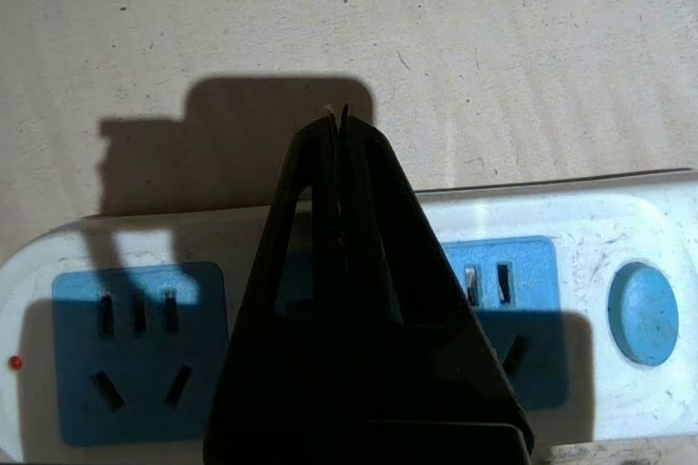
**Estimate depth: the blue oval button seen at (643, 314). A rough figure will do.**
Approx. 0.12 m.

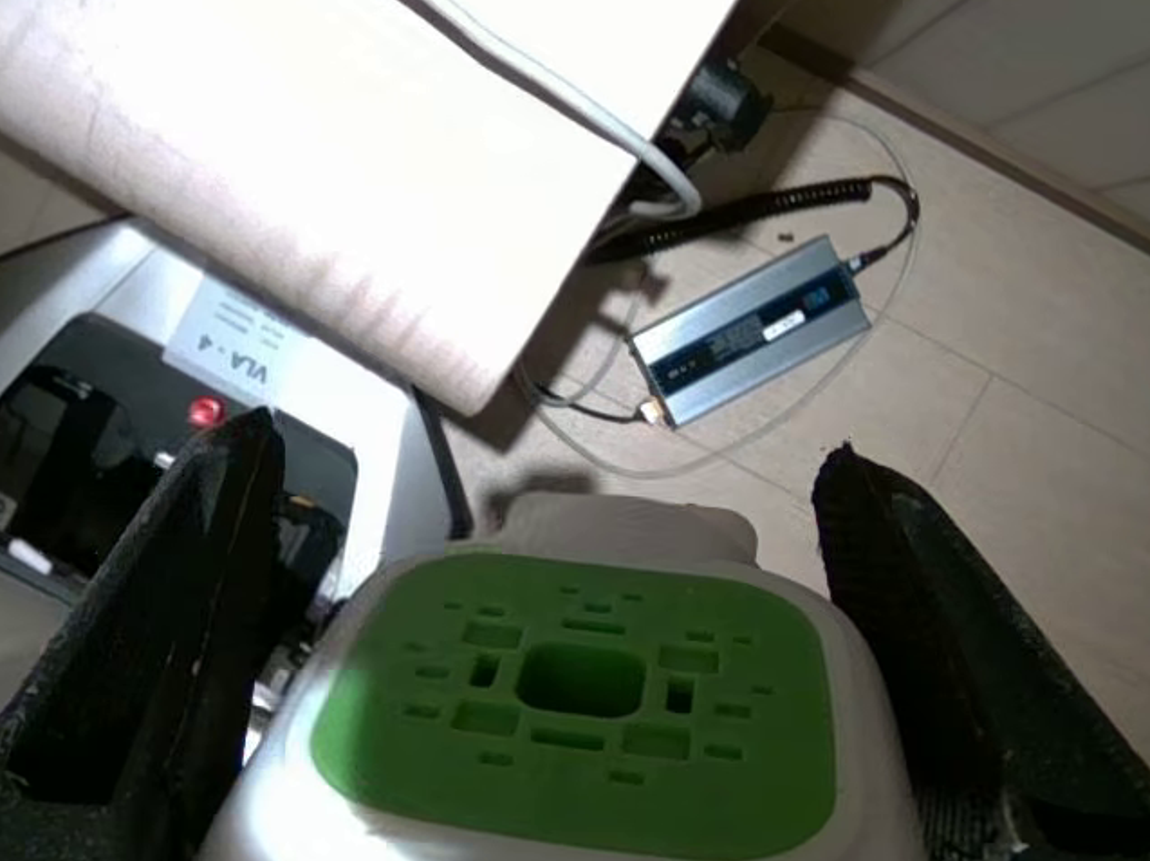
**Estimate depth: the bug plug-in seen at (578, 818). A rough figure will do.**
Approx. 0.08 m.

